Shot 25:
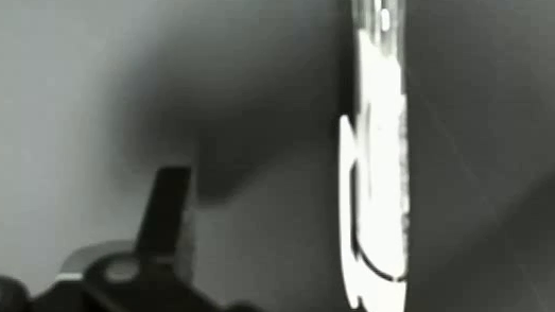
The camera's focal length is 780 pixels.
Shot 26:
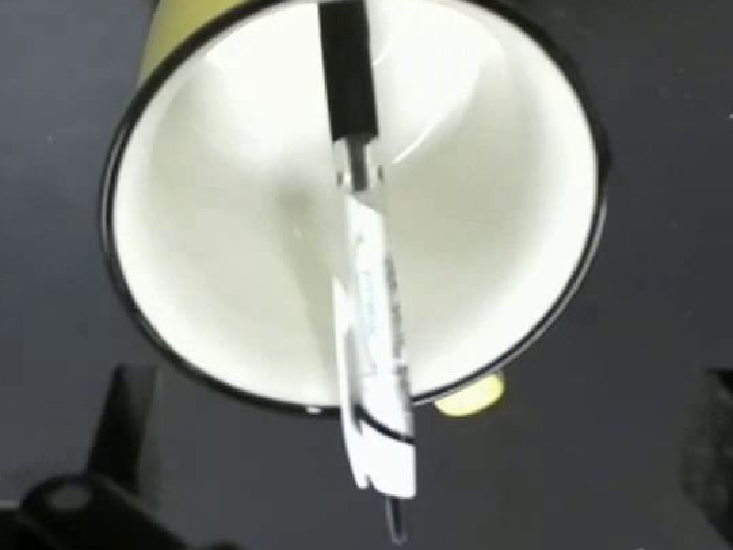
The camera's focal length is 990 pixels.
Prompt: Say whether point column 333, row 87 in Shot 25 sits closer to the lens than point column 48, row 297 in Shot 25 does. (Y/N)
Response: N.

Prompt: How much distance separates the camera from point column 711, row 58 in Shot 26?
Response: ~11.0 inches.

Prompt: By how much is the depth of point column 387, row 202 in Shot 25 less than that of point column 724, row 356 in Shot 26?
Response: 6.6 inches.

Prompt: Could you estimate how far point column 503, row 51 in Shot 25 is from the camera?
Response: ~6.7 inches.

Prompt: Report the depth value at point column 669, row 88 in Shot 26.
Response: ~11.2 inches.

